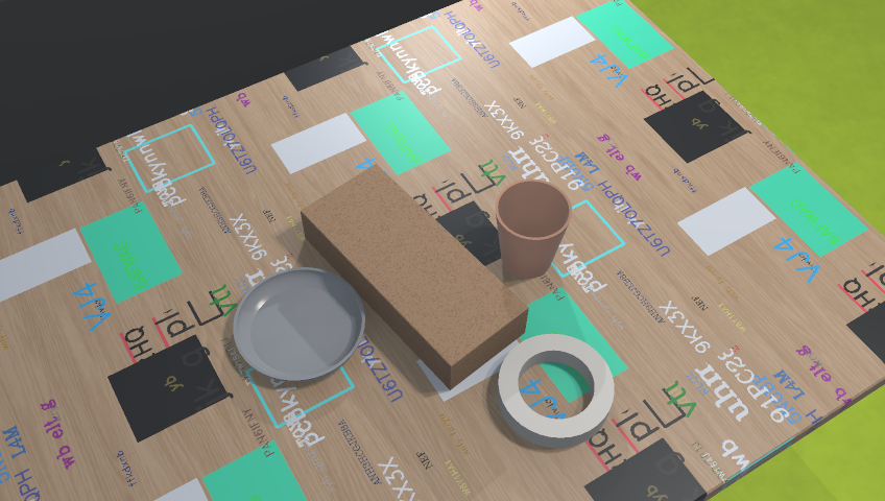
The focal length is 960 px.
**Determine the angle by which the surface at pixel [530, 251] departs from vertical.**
~8°.

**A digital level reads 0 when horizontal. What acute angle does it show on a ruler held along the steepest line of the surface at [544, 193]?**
~82°.

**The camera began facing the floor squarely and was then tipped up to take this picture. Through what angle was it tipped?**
~35°.

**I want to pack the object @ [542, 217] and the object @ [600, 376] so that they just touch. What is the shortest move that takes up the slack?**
~8.1 centimetres.

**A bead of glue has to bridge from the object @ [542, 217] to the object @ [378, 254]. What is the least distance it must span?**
~3.3 centimetres.

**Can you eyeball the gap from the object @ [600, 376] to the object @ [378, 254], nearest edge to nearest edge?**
~1.4 centimetres.

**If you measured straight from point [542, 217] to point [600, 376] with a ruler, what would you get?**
~19.3 centimetres.

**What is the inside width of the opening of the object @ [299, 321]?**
~13.0 centimetres.

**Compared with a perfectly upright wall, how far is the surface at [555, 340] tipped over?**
~90°.

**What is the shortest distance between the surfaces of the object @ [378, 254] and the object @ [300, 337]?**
~0.5 centimetres.

